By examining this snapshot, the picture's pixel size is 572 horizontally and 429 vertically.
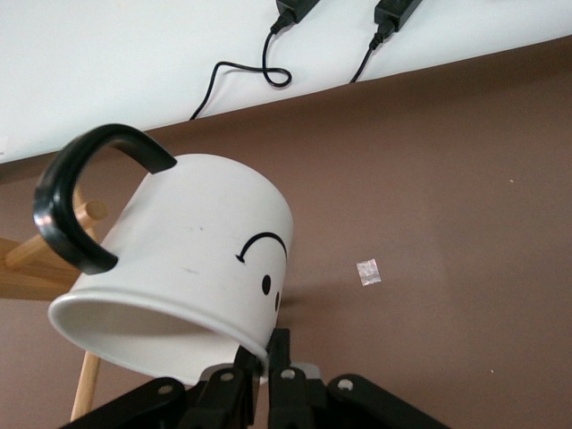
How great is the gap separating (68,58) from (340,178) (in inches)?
23.18

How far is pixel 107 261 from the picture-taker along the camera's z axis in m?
0.111

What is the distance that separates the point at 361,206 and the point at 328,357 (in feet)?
0.656

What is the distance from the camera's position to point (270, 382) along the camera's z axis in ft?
0.379

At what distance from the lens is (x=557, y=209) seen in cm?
42.2

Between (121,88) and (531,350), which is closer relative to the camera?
(531,350)

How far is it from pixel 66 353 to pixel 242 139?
402 millimetres

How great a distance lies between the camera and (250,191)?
14.8 centimetres

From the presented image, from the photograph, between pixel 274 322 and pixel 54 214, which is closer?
pixel 54 214

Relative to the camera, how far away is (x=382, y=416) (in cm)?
9.4

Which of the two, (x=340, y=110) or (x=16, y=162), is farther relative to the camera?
(x=16, y=162)

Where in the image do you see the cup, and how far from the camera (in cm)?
(180, 259), 11.7 cm

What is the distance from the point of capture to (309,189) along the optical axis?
0.491 metres

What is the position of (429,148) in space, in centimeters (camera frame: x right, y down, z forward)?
(19.4, -9.6, 47.5)

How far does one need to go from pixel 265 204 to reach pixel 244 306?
4.7 cm

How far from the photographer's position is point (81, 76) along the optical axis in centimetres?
64.6

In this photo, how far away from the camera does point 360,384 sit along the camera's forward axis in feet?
0.359

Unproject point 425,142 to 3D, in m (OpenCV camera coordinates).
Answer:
(0.190, -0.105, 0.479)
